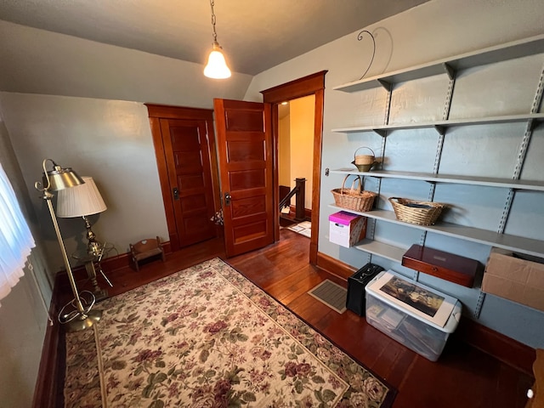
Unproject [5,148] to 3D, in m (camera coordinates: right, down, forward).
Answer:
(-2.32, -0.49, 1.79)

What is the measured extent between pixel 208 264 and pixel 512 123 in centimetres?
303

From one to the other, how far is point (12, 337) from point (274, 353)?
151 cm

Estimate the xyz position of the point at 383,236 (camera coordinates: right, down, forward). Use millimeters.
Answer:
(1063, 311, 1956)

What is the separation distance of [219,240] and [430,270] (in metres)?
2.85

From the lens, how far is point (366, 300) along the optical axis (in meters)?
1.76

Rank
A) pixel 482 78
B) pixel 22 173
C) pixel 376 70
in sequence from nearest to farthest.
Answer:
pixel 482 78
pixel 376 70
pixel 22 173

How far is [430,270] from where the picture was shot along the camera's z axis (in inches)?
57.7

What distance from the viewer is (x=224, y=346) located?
63.0 inches

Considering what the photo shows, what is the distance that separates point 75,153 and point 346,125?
9.72ft

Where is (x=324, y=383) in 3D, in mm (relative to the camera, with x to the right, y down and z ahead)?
(336, 1155, 1322)

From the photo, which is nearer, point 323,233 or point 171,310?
point 171,310

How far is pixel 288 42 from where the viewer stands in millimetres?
1948

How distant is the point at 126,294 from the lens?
86.9 inches

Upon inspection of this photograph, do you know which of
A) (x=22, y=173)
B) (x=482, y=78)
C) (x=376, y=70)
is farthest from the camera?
(x=22, y=173)

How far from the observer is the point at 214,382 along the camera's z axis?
1.36 meters

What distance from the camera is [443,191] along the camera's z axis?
154 cm

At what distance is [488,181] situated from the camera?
1.20 metres

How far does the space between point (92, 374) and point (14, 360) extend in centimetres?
53

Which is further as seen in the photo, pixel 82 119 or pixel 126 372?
pixel 82 119

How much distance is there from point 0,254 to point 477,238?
2.53 meters

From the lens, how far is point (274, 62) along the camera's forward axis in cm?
243
